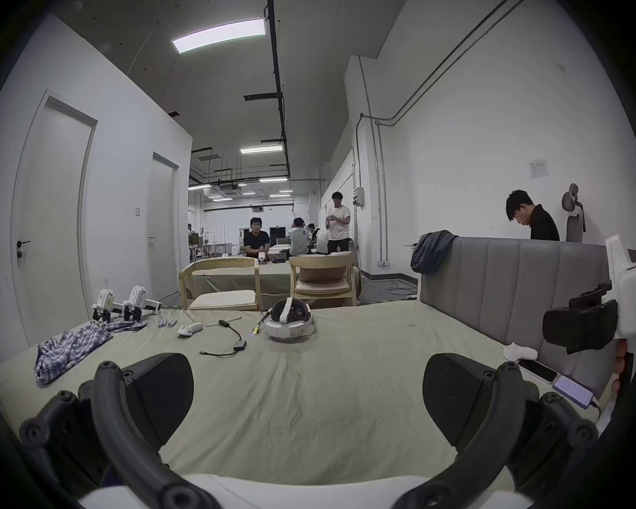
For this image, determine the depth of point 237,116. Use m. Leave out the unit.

5.40

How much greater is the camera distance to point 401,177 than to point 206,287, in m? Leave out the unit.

1.63

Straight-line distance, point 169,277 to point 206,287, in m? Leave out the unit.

1.57

